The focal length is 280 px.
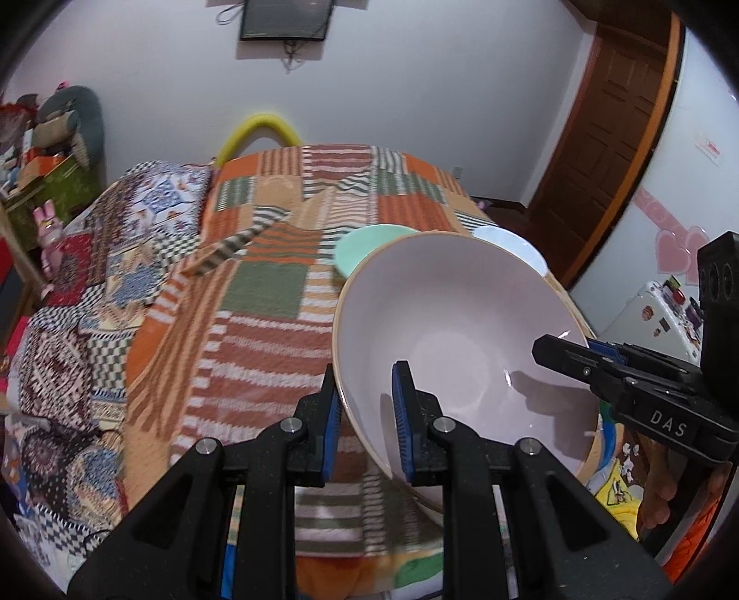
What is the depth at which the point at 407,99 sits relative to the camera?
1.272 metres

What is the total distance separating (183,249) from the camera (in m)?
0.468

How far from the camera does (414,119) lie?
1.382 metres

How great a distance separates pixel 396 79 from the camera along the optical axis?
1160mm

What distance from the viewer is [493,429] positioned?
0.471 ft

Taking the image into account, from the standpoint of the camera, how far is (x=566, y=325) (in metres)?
0.152

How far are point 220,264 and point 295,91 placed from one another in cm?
115.2

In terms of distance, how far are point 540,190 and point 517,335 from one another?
93.61 inches

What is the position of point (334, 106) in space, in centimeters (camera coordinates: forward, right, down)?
(119.9, -18.6, -97.8)

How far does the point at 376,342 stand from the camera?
0.141 m

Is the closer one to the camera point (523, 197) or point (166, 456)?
point (166, 456)

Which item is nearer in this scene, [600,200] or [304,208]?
[304,208]

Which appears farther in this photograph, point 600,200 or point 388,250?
point 600,200

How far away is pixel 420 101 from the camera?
129.9cm

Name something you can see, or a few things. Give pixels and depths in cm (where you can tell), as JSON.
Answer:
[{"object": "large pale pink bowl", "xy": [462, 323], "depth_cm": 17.5}, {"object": "small white fridge", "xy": [655, 314]}, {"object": "wooden door", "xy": [614, 138]}]

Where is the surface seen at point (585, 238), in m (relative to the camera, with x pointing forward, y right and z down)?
(1.595, 1.557, -0.436)

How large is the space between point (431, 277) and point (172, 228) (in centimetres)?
59.0

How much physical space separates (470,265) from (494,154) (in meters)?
2.039
